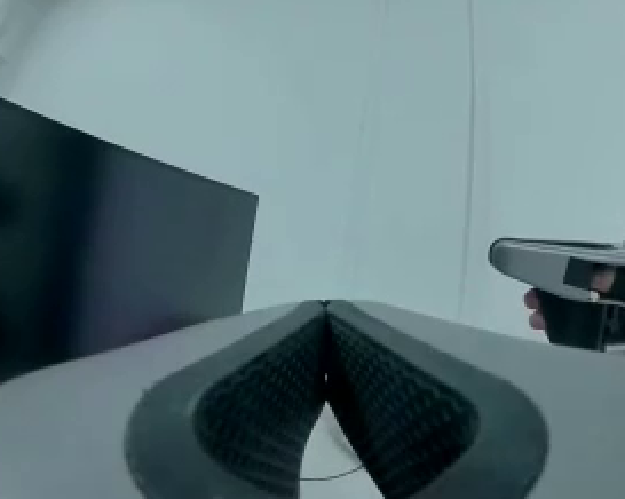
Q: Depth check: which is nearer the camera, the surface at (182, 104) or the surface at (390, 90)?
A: The surface at (390, 90) sits closer.
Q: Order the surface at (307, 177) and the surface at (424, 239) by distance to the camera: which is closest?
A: The surface at (424, 239) is nearer.
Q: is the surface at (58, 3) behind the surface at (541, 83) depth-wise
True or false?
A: True
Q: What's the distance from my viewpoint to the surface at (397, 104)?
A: Around 95.4 centimeters.
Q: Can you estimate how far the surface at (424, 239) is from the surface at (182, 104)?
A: Looks like 111.4 centimeters.
